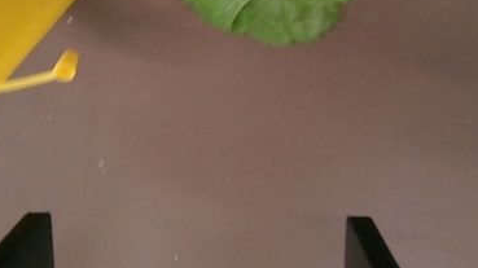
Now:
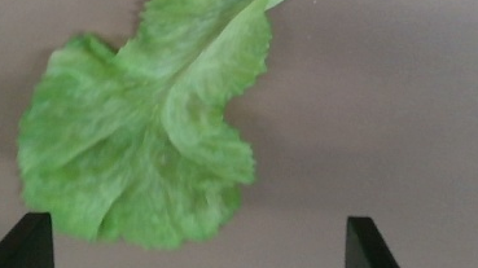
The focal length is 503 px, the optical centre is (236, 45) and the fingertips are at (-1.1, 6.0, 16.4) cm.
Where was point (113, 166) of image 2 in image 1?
out of view
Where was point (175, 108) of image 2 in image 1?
out of view
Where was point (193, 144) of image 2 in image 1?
out of view
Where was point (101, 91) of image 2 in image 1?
out of view
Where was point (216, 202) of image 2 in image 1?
[320, 15]
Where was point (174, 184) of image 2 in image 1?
out of view
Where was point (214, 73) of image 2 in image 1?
out of view
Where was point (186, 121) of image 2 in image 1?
out of view
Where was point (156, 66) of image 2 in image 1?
out of view
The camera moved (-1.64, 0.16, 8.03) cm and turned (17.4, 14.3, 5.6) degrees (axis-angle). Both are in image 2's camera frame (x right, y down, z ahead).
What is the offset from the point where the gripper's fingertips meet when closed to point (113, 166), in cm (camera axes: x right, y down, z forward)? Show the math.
Same point in image 1: out of view, so can't triangulate
Depth ≈ 24.8 cm
Right of the camera = (x − centre x) × depth / focal length = (113 − 236) × 24.8 / 503 = -6.1 cm
Down from the camera = (y − centre y) × depth / focal length = (166 − 45) × 24.8 / 503 = 6.0 cm
From the fingertips = (right, down, depth) − fingertips = (-6.1, 6.0, 24.8) − (-1.1, 6.0, 16.4) = (-5.0, 0.0, 8.4) cm
Between the fingers? no
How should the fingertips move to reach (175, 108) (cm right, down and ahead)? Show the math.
Same point in image 1: out of view, so can't triangulate
Depth ≈ 23.9 cm
Right of the camera = (x − centre x) × depth / focal length = (175 − 236) × 23.9 / 503 = -2.9 cm
Down from the camera = (y − centre y) × depth / focal length = (108 − 45) × 23.9 / 503 = 3.0 cm
From the fingertips = (right, down, depth) − fingertips = (-2.9, 3.0, 23.9) − (-1.1, 6.0, 16.4) = (-1.8, -3.0, 7.5) cm
Between the fingers? no
